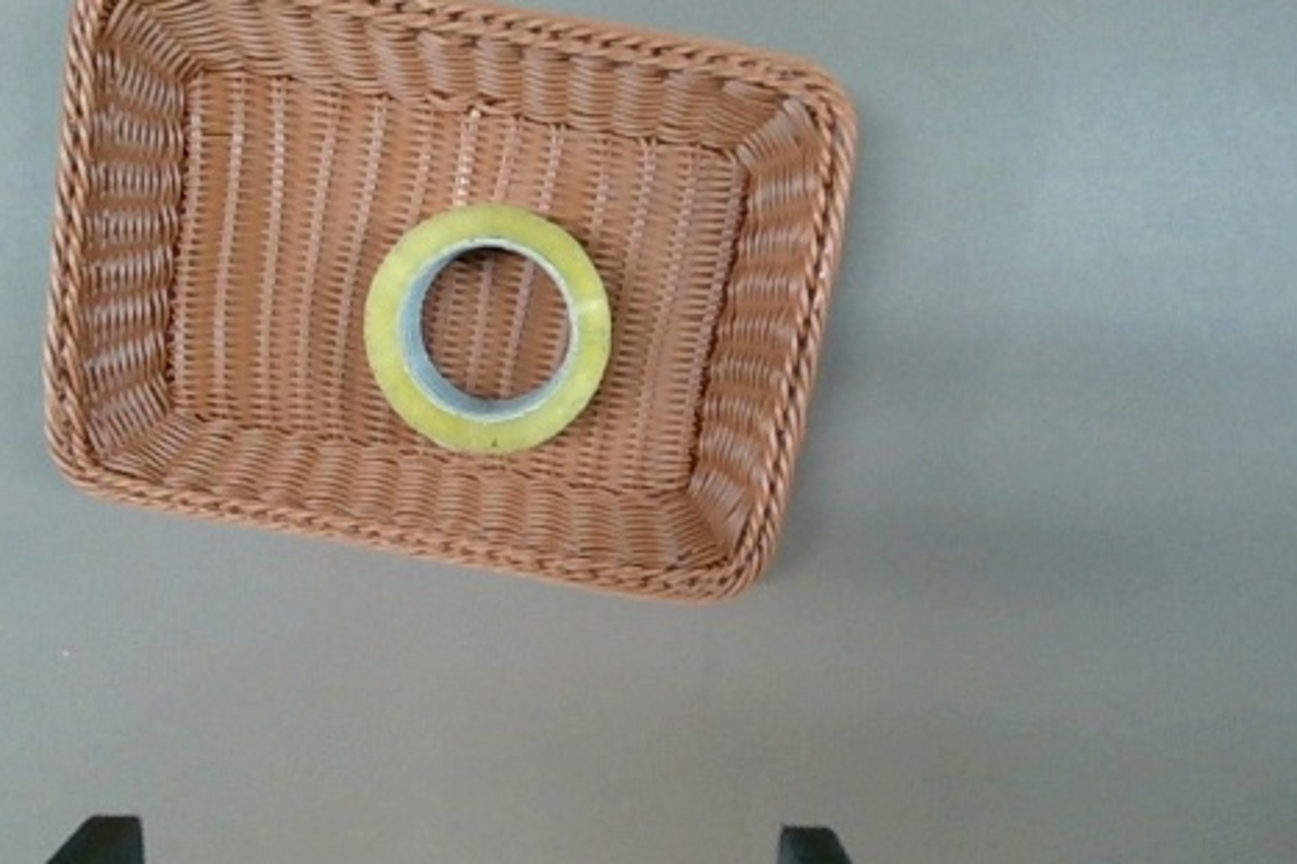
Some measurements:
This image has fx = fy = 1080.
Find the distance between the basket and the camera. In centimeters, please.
52.1
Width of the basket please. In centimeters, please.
34.2
